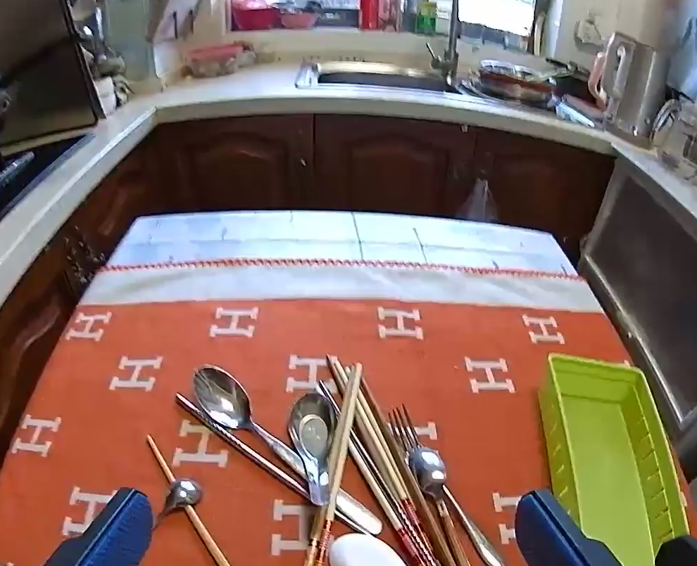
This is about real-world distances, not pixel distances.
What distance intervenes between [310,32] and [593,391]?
1.314m

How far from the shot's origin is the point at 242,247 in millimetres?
565

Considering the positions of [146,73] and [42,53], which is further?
[146,73]

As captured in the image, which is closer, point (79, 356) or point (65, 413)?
point (65, 413)

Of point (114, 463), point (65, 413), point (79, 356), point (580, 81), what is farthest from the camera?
point (580, 81)

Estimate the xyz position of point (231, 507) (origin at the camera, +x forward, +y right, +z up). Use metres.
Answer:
(0.283, -0.087, -0.165)

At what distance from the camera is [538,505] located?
0.091 meters

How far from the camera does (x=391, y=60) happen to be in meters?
1.294

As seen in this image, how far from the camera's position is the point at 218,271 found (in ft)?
1.687

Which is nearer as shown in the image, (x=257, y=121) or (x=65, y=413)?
(x=65, y=413)

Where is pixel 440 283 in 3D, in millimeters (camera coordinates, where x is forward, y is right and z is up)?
(520, 111, 2)

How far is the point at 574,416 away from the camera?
36.9cm

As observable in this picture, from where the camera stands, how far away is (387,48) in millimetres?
1275

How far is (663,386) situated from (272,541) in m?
0.820

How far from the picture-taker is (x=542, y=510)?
89mm

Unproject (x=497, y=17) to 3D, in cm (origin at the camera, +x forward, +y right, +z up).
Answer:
(126.6, 52.1, 97.1)

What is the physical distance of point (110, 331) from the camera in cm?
42.3

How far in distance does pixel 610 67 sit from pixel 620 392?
956 mm

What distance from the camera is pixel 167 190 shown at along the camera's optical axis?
95.8 centimetres

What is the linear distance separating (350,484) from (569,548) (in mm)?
257

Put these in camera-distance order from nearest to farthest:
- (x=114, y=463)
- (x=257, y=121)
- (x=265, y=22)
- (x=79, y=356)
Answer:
(x=114, y=463), (x=79, y=356), (x=257, y=121), (x=265, y=22)

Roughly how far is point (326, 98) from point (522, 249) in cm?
51.6

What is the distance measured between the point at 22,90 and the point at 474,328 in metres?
0.976
